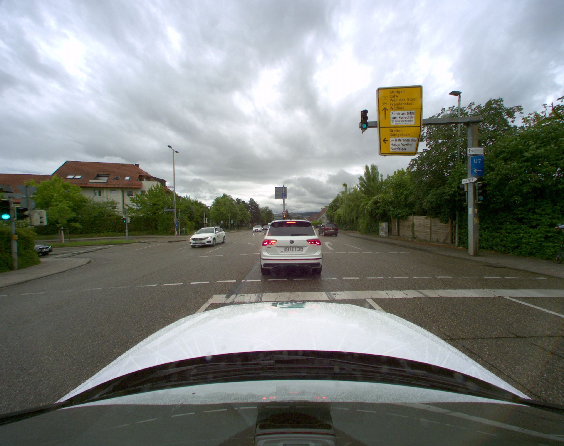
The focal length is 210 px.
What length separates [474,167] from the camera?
954cm

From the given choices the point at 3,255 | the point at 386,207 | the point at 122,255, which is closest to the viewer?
the point at 3,255

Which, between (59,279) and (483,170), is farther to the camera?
(483,170)

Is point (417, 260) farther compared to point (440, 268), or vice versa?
point (417, 260)

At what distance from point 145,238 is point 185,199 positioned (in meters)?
26.5

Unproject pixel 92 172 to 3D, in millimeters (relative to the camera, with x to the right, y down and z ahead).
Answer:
(-37169, -9368, 40611)

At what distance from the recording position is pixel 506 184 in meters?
8.55

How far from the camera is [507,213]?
9395mm

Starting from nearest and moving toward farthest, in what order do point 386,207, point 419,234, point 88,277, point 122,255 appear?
1. point 88,277
2. point 122,255
3. point 419,234
4. point 386,207

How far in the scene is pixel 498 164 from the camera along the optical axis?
8.48 meters

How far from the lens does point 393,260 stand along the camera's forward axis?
860 centimetres

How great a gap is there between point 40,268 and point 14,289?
438cm

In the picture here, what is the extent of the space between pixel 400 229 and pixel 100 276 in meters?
19.9

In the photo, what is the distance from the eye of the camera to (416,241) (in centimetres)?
1578

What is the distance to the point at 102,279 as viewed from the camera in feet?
21.5

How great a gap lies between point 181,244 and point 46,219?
8502 millimetres

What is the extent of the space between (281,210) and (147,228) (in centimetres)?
2196

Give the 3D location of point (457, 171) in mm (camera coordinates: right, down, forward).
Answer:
(8955, -2565, 11001)

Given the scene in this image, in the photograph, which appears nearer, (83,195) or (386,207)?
(386,207)

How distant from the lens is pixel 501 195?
9.58 m

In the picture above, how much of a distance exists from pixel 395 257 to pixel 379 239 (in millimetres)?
9366

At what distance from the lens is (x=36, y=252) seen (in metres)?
10.9

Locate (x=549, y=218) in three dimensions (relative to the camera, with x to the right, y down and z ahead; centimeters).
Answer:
(1022, -11, 819)
